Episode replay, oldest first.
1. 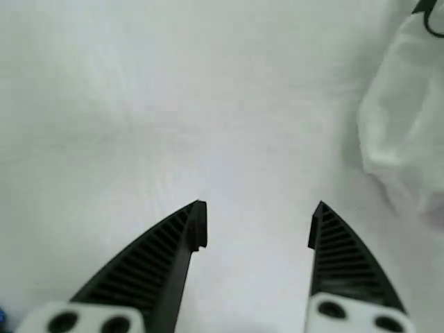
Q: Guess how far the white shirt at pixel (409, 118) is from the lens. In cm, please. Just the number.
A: 20.8
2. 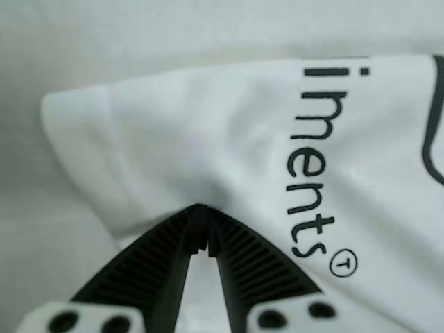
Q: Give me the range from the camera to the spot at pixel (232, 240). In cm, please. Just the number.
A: 12.1
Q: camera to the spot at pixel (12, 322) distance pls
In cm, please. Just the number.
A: 14.4
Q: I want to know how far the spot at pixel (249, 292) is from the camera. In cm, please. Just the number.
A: 9.9
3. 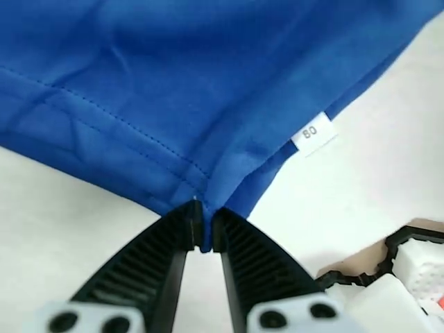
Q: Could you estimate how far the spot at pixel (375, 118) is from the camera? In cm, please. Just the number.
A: 14.6
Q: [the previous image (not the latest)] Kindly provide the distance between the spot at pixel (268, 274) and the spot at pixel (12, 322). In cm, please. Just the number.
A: 12.5
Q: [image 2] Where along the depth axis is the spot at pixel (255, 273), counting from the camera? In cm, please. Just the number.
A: 10.5
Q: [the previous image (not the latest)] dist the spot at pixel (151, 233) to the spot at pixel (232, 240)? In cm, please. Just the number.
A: 3.2
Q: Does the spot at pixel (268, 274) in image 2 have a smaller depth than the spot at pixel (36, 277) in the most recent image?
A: yes
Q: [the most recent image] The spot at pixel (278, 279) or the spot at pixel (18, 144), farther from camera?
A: spot at pixel (18, 144)
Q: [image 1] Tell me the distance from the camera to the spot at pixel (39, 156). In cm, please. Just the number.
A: 24.3
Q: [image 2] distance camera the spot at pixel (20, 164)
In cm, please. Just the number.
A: 11.9
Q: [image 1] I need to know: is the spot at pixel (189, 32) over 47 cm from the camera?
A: no
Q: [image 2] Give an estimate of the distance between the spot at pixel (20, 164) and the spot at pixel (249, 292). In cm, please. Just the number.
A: 9.6
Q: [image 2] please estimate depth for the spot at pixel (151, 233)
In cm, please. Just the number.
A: 12.3
